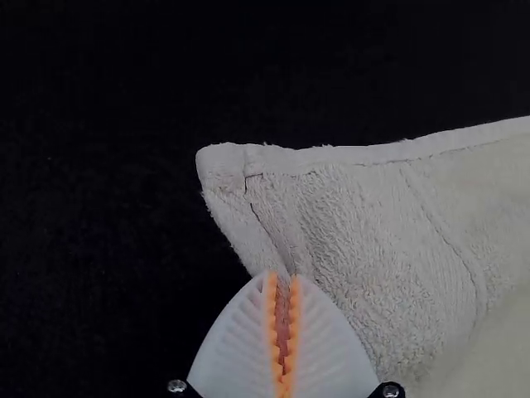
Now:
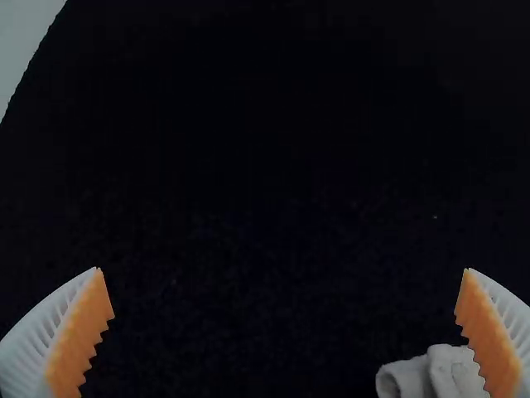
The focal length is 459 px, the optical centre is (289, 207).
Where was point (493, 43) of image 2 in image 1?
out of view
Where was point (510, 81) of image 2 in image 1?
[426, 25]
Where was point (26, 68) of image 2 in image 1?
out of view
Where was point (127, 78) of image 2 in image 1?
out of view
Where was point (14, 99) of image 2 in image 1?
out of view
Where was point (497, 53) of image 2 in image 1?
out of view
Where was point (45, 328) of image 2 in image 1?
on the gripper
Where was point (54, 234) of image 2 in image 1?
out of view
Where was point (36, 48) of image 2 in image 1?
out of view
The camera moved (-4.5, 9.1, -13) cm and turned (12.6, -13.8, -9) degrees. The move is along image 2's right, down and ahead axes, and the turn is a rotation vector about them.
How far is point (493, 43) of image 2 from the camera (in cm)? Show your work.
In image 1: out of view, so can't triangulate
Depth by eye ≈ 49.3 cm
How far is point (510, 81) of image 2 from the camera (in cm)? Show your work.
In image 1: (426, 25)
Lens distortion: too large to triangulate
Depth by eye ≈ 44.0 cm
